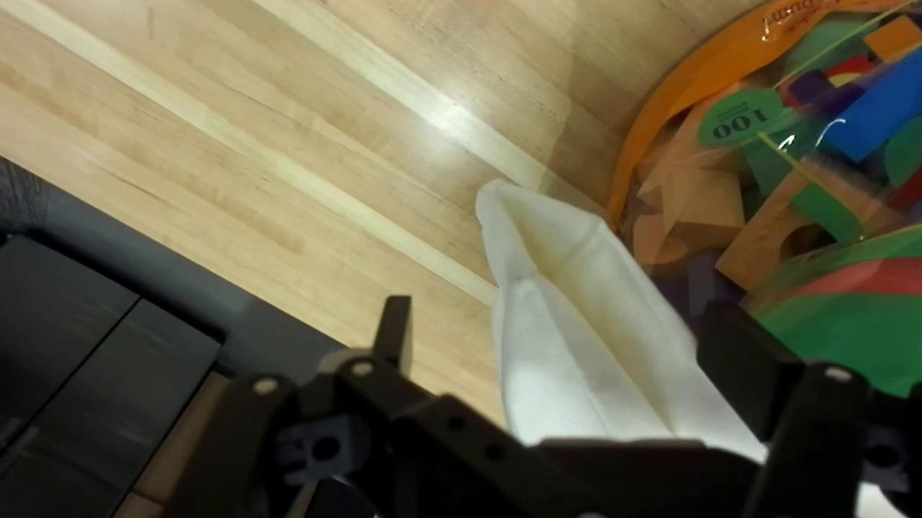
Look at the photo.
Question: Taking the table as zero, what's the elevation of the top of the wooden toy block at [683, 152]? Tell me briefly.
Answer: It reaches 8.6 centimetres.

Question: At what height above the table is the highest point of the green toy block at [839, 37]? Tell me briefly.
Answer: It reaches 6.8 centimetres.

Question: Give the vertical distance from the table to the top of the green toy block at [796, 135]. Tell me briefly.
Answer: It reaches 11.2 centimetres.

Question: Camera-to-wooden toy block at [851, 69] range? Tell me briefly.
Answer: Approximately 24.2 centimetres.

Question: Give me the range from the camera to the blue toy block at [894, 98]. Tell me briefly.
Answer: 21.1 centimetres, roughly.

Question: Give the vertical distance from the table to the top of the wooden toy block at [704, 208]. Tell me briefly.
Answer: It reaches 10.2 centimetres.

